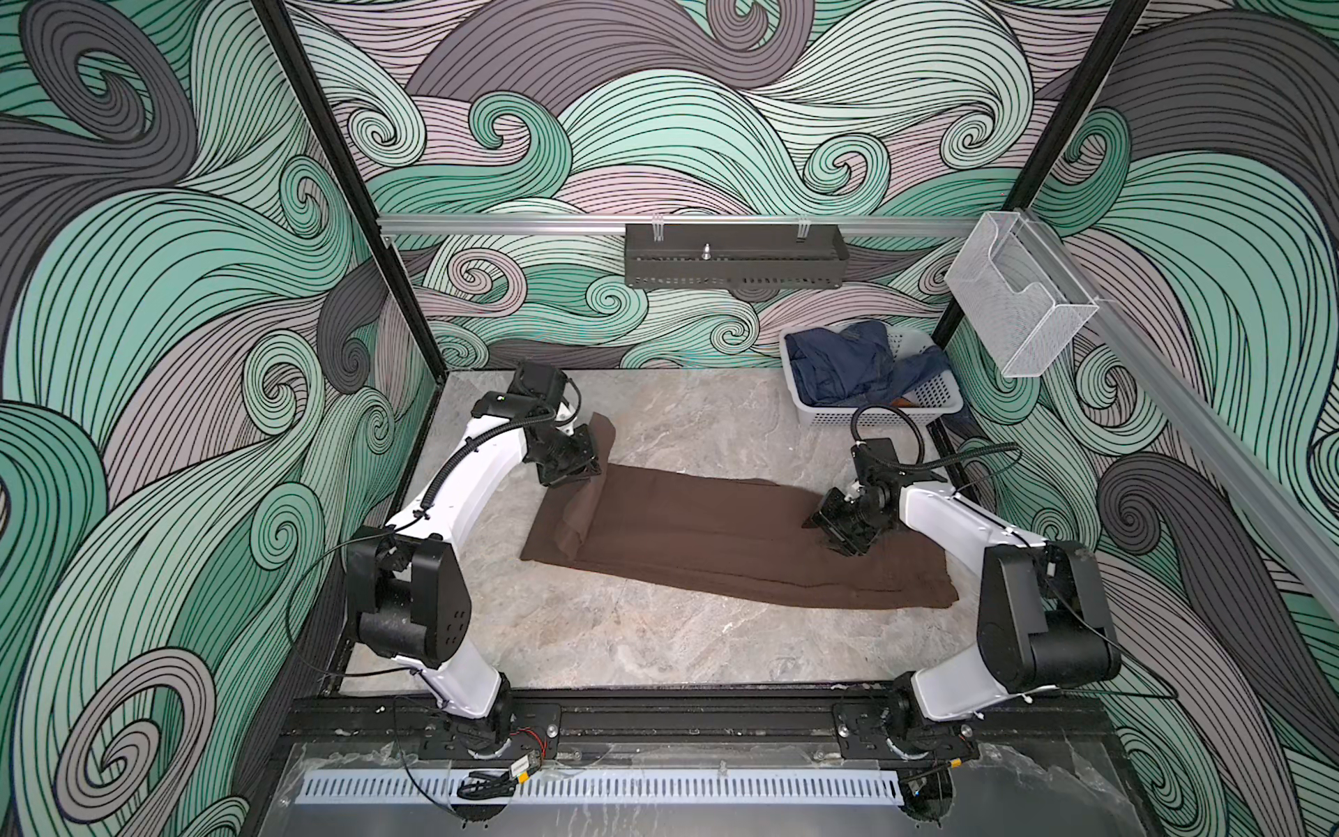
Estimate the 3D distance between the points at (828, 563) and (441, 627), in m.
0.682
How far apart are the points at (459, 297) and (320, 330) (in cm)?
33.3
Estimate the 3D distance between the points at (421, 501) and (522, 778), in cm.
48.0
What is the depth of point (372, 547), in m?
0.448
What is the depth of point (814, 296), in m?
1.145
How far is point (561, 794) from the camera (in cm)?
70.4
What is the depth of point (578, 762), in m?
0.722
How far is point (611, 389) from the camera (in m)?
1.225
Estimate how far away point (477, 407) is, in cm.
61.3
